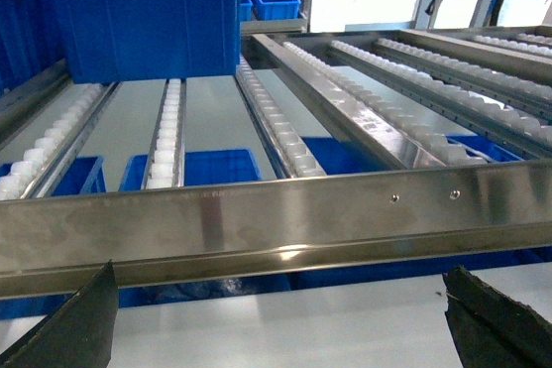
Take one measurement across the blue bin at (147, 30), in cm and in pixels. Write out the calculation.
Physical size ≈ 31.1 cm
Opposite edges: (62, 33), (239, 28)
Size in the image = √((239 - 62)² + (33 - 28)²) = 177 px
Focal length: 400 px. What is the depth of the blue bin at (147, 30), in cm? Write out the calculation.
Depth = focal length × physical size / size in the image = 400 × 31.1 / 177 = 70.3 cm
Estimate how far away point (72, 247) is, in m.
0.318
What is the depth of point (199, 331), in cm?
40.6
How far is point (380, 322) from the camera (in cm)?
41.6
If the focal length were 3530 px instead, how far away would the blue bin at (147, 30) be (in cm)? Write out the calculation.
Depth = focal length × physical size / size in the image = 3530 × 31.1 / 177 = 620.2 cm
